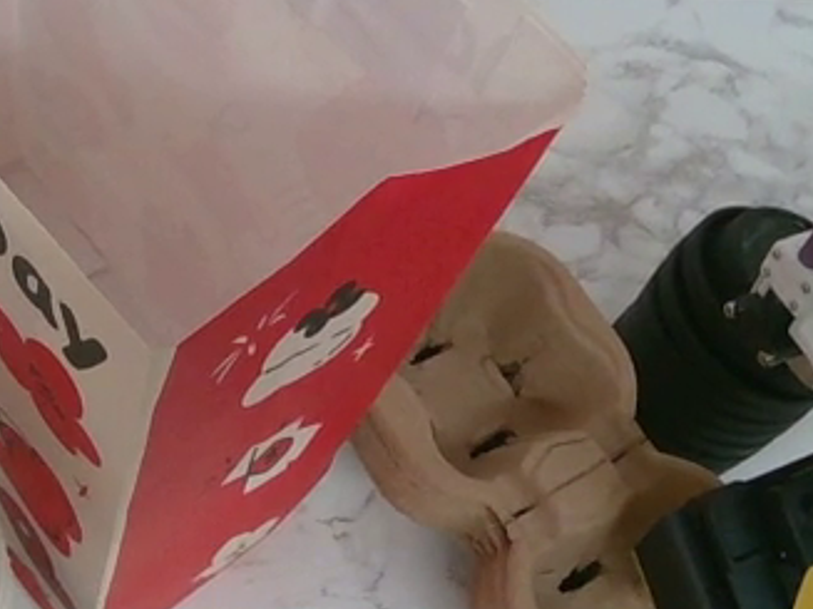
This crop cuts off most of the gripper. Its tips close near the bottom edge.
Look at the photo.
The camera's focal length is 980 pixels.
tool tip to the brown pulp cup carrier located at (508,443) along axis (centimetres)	23
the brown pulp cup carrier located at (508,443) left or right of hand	right
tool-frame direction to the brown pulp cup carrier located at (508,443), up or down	down
